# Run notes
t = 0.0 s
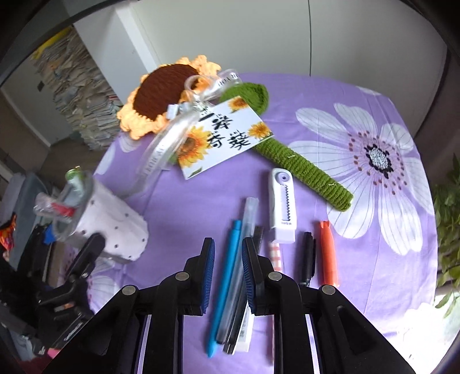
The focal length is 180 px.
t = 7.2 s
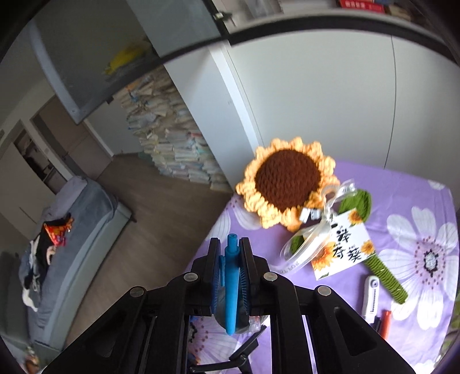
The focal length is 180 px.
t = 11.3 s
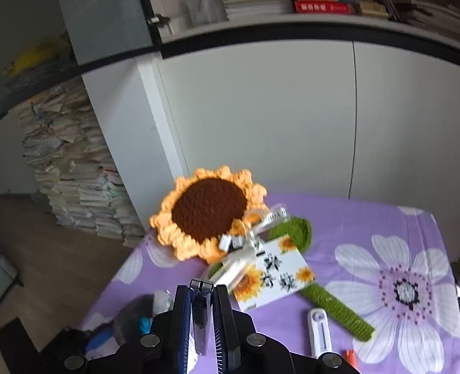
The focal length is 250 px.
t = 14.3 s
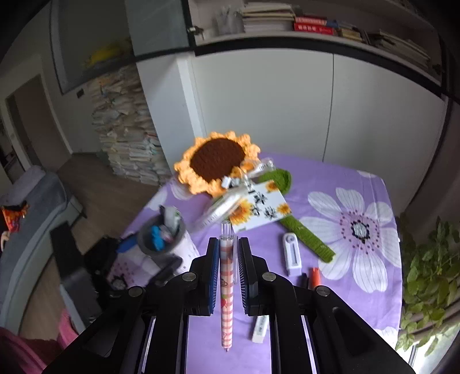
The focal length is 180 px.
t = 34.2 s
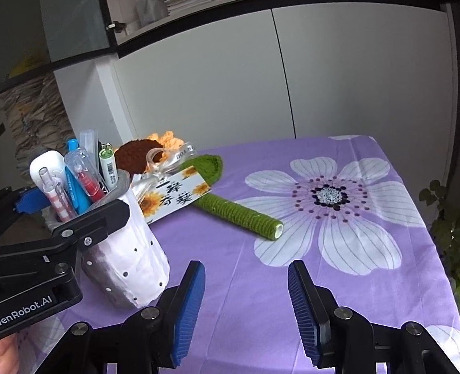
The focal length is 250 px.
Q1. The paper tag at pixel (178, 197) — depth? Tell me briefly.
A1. 32.5 cm from the camera.

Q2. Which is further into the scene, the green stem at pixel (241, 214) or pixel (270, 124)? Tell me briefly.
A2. The farther one is pixel (270, 124).

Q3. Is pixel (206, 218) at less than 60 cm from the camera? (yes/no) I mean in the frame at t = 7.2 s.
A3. No

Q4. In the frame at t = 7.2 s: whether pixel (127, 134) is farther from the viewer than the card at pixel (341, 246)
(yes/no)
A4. Yes

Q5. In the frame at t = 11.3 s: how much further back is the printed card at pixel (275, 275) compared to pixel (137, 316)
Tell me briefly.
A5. The gap is 9.2 cm.

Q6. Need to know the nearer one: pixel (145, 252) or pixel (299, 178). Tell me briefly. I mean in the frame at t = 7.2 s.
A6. It's pixel (299, 178).

